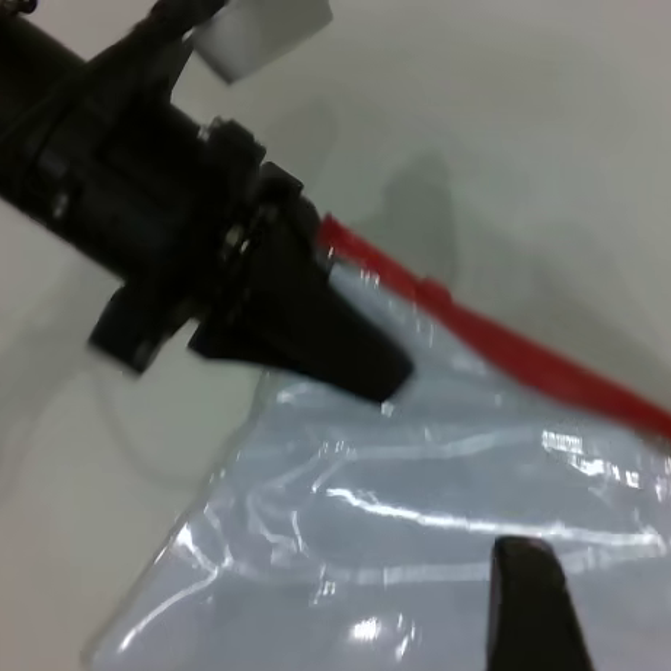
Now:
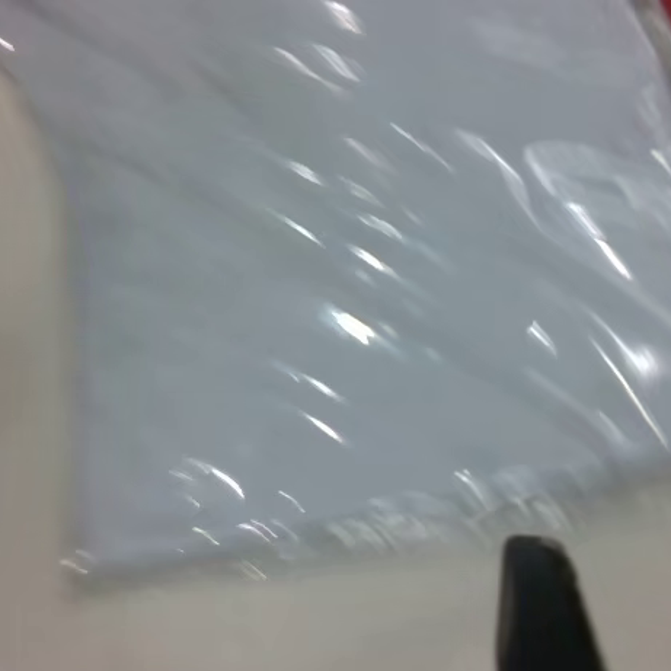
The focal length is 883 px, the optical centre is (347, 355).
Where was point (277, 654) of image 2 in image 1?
out of view
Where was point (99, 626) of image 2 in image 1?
out of view
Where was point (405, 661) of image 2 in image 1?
out of view
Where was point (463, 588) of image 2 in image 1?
out of view
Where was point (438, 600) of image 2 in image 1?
out of view
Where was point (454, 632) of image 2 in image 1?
out of view
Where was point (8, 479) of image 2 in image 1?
out of view
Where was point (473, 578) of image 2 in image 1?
out of view
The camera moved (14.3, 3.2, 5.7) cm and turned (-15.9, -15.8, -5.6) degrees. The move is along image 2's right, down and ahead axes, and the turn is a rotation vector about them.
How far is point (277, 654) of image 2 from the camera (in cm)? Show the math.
Match in image 1: out of view, so can't triangulate
Depth: about 22.1 cm
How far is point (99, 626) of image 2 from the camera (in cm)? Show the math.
Match in image 1: out of view, so can't triangulate
Depth: about 26.3 cm
